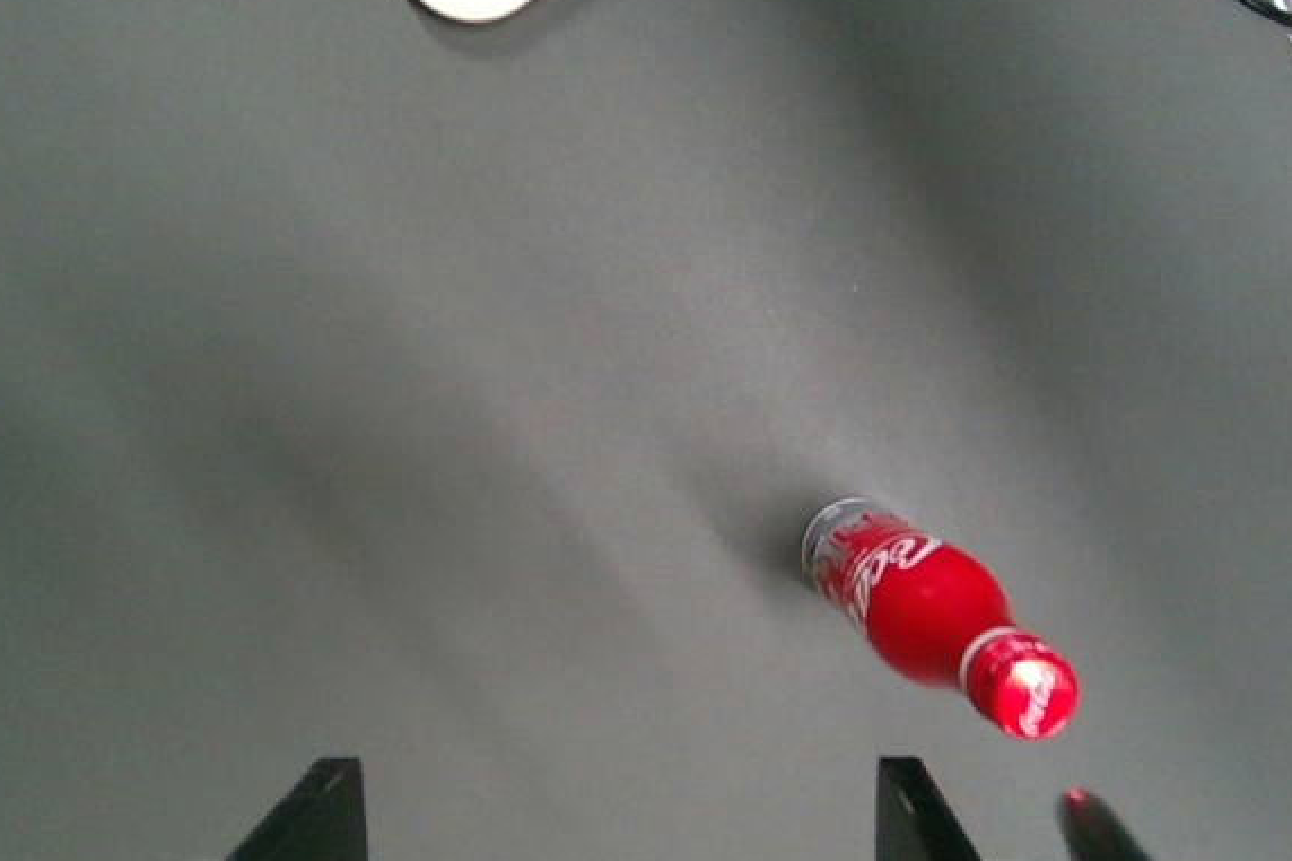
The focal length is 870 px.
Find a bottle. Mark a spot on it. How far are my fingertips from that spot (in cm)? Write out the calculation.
Where the fingertips would meet: pixel (610, 773), depth ≈ 15.5 cm
Bottle: pixel (922, 602), depth ≈ 29.0 cm
Forward = object depth - fingertip depth = 29.0 - 15.5 = 13.5 cm
Right of the fingertips ≈ 9.6 cm
Down from the fingertips ≈ -1.0 cm
Straight-line distance = √(forward² + right² + down²) = √(13.5² + 9.6² + (-1.0)²) = 16.6 cm
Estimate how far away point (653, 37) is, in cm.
37.5
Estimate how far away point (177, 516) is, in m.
0.378
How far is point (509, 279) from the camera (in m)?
0.381
